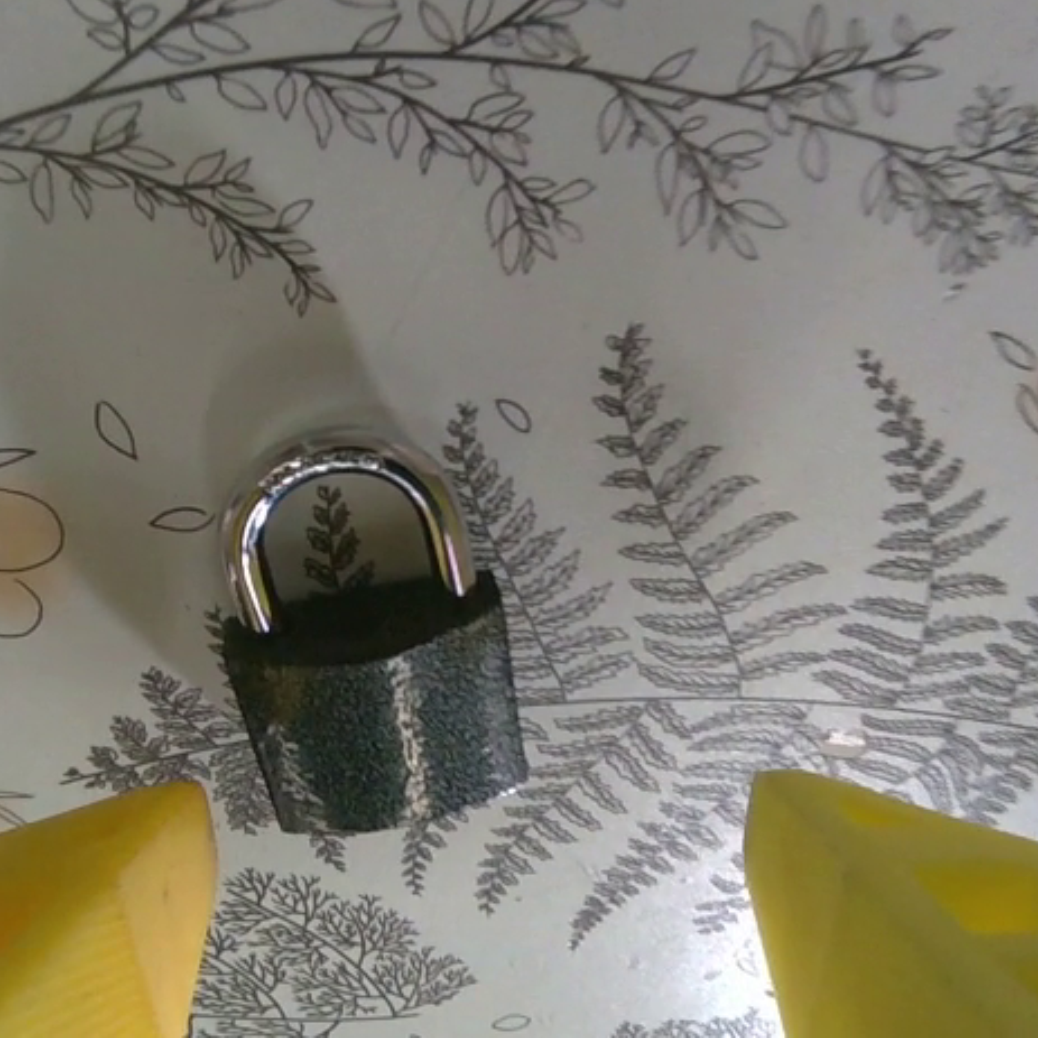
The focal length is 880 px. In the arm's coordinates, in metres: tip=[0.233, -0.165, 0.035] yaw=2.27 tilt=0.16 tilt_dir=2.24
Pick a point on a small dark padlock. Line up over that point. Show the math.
Small dark padlock: at (380, 714)
Where the gripper would land: (469, 767)
Gap right in the image ~ -0.009 m
Gap up in the image ~ 0.009 m
Image right, in the arm's axes = (cos(yaw), sin(yaw)) = (cos(2.27), sin(2.27)) = (-0.644, 0.765)
Image up, in the arm's axes = (-sin(yaw), cos(yaw)) = (-0.765, -0.644)
Move = gap right * image right + gap up * image up = -0.009 * (-0.644, 0.765) + 0.009 * (-0.765, -0.644) = (-0.001, -0.013) m
Goal = tip + move = (0.233, -0.165) + (-0.001, -0.013) = (0.232, -0.178) m
Distance to move = sqrt((-0.001)**2 + (-0.013)**2) = 0.013 m
Lined up before the move (within 0.02 m)? 0.013 < 0.02, so yes
